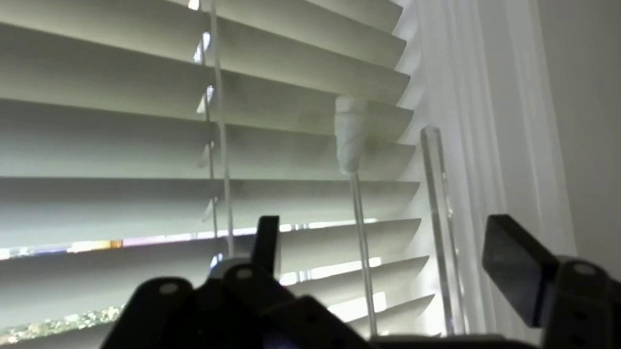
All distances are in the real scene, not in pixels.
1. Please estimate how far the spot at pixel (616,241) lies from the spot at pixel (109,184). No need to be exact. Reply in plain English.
The estimated distance from the spot at pixel (109,184) to the spot at pixel (616,241) is 46 cm.
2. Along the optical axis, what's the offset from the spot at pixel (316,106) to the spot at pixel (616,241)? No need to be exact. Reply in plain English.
From the viewpoint, the spot at pixel (616,241) is farther than the spot at pixel (316,106) by approximately 23 cm.
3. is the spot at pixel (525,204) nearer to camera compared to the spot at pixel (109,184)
No
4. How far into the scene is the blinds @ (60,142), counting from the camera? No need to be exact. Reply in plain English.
Relative to the camera, the blinds @ (60,142) sit at a depth of 12 cm.
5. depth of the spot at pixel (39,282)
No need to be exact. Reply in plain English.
Relative to the camera, the spot at pixel (39,282) sits at a depth of 12 cm.
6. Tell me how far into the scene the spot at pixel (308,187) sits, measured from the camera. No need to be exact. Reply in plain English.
The distance between the lens and the spot at pixel (308,187) is 19 cm.
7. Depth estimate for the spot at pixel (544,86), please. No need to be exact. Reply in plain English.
The camera depth at the spot at pixel (544,86) is 29 cm.
